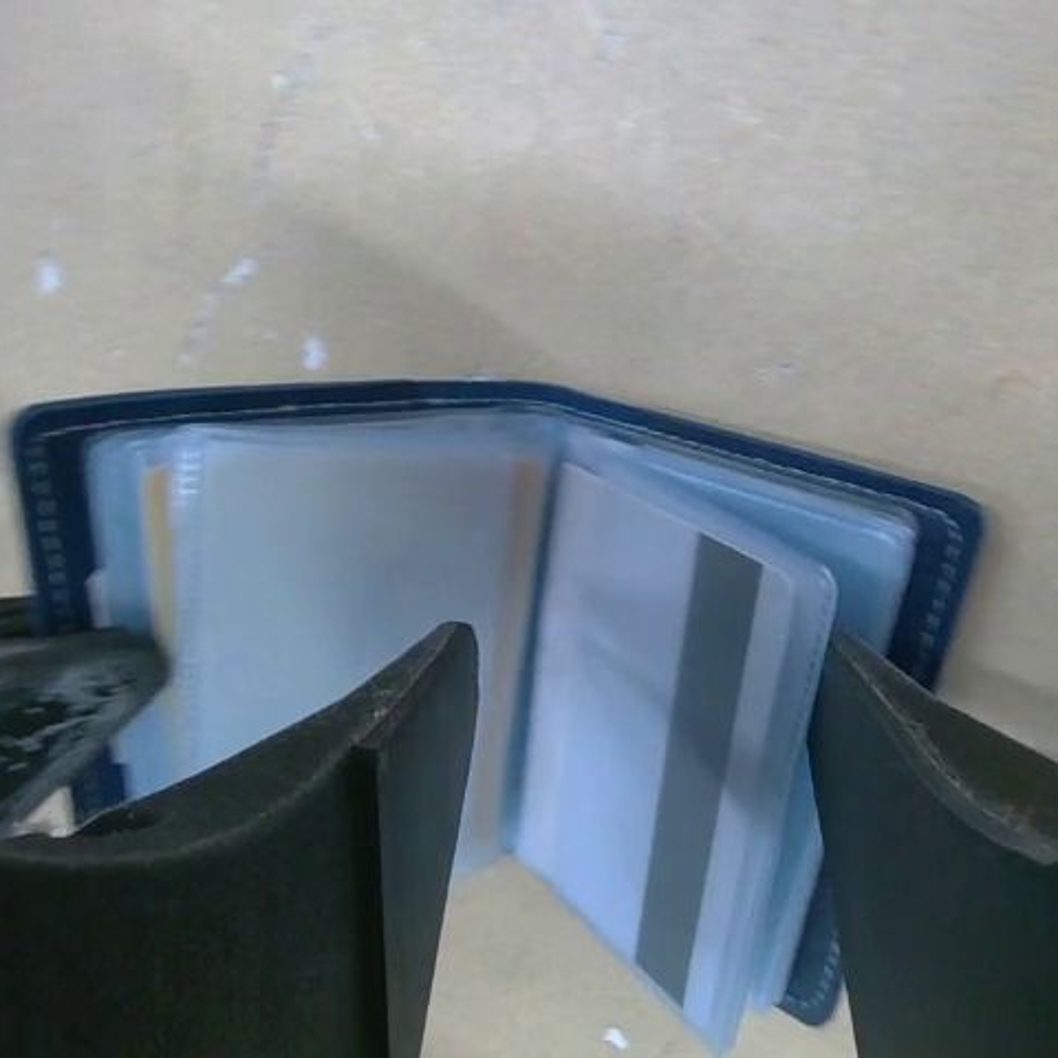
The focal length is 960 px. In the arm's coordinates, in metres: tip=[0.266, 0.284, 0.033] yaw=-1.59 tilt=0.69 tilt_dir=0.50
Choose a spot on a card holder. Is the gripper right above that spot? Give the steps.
Card holder: at (452, 457)
Spot straight below the gripper: (666, 615)
Error right in the picture ≈ -0.035 m
Error up in the picture ≈ 0.025 m
Picture right, in the arm's axes = (cos(yaw), sin(yaw)) = (cos(-1.59), sin(-1.59)) = (-0.019, -1.000)
Picture up, in the arm's axes = (-sin(yaw), cos(yaw)) = (1.000, -0.019)
Move = error right × picture right + error up × picture up = -0.035 × (-0.019, -1.000) + 0.025 × (1.000, -0.019) = (0.026, 0.035) m
New position = tip + move = (0.266, 0.284) + (0.026, 0.035) = (0.292, 0.319) m
Distance to move = √(0.026² + 0.035²) = 0.044 m
Lined up (within 0.02 m)? 0.044 ≥ 0.02, so no
